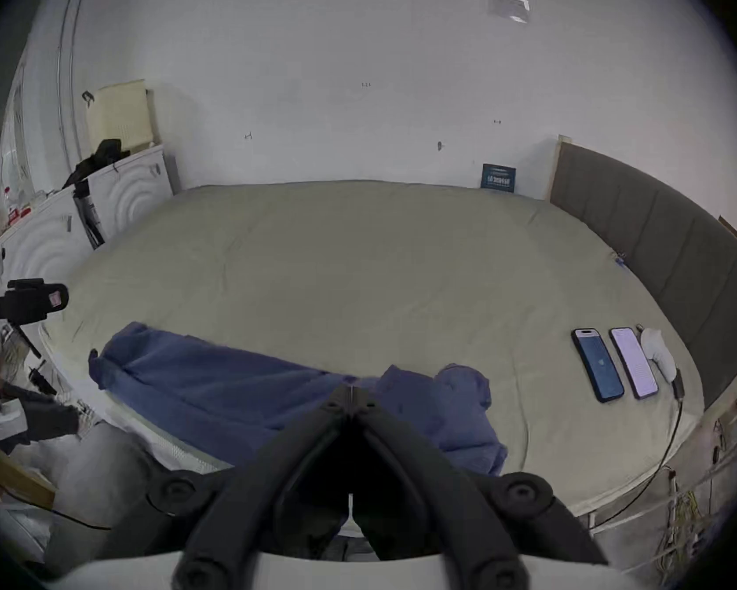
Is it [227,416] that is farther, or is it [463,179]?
[463,179]

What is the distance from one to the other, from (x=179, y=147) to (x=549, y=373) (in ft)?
6.45

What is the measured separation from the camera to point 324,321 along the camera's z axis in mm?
397

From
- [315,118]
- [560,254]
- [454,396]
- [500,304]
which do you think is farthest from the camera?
[315,118]

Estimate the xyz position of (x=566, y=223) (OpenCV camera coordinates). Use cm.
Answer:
(72.7, -24.6, 70.3)

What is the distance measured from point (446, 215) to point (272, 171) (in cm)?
95.8

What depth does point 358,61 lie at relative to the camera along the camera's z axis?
0.78 metres

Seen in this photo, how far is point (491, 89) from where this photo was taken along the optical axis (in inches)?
30.52

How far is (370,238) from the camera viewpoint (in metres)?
0.62

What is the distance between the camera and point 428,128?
951mm

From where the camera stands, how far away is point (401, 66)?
77.8 centimetres

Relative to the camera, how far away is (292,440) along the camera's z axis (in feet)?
0.23

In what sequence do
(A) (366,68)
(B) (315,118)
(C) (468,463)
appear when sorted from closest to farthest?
(C) (468,463) → (A) (366,68) → (B) (315,118)

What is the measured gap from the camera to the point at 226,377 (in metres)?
0.29

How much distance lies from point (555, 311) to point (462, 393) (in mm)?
315

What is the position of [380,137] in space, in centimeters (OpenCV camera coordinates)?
(6.2, -72.6, 100.6)

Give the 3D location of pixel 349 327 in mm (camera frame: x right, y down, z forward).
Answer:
(-30, 51, 390)

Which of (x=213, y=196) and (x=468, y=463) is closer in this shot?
(x=468, y=463)

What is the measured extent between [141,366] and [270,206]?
714 millimetres

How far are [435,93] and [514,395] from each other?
116.3 centimetres

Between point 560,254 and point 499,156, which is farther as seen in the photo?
point 499,156

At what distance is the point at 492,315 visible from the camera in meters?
0.41

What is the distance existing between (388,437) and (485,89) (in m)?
1.30
